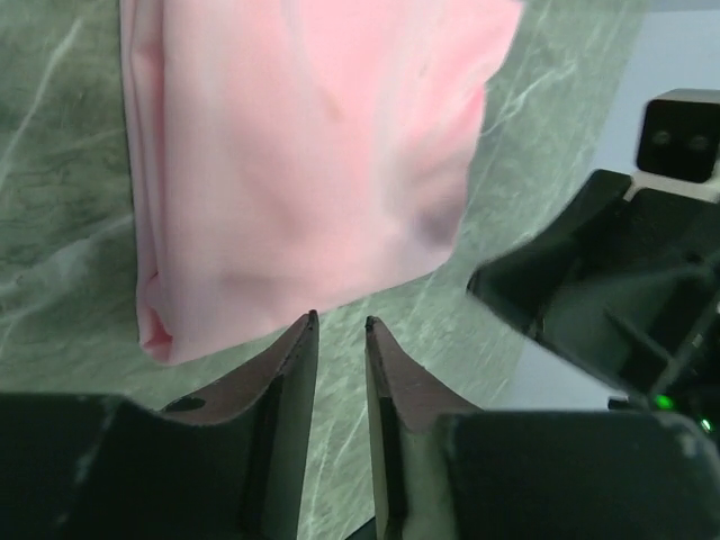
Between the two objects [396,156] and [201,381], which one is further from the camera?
[396,156]

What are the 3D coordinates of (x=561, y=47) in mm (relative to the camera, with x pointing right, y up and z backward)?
(203, 225, -435)

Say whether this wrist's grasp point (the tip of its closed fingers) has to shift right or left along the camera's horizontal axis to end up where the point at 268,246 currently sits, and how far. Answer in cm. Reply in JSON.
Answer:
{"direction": "left", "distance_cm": 3.1}

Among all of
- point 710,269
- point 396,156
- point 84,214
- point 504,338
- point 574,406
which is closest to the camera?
point 84,214

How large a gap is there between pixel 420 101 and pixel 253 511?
0.214 meters

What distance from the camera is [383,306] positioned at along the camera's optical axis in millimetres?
321

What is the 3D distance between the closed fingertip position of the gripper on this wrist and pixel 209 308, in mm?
57

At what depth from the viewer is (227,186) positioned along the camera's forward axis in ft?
0.529

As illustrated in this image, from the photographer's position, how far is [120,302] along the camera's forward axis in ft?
0.542

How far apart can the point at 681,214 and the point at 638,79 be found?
24.06 inches

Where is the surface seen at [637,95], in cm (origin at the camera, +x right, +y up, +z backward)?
(43.5, 27.7, -67.9)

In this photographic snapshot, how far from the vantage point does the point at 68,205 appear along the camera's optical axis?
0.462 feet

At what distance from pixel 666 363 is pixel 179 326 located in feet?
0.662

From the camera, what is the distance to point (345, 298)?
0.755 feet

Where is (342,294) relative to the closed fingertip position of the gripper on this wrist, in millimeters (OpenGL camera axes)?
(-2, 7, -76)

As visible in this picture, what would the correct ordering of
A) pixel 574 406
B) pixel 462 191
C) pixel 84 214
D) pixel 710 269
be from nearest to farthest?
pixel 84 214 < pixel 710 269 < pixel 462 191 < pixel 574 406

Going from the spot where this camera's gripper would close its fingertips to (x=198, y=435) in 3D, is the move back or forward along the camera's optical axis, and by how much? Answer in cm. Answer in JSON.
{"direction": "back", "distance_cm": 10.2}

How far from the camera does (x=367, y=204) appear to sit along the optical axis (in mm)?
218

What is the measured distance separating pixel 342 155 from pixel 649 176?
176 millimetres

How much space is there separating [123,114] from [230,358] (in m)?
0.122

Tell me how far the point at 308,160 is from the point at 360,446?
27.0 centimetres

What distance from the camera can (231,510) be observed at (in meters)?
0.066

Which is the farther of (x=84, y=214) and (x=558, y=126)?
(x=558, y=126)

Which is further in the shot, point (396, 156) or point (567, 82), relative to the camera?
point (567, 82)

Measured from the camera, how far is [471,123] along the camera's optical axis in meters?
0.282

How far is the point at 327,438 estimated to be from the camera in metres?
0.322

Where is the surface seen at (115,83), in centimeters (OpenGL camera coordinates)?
(-7.8, 6.1, -14.0)
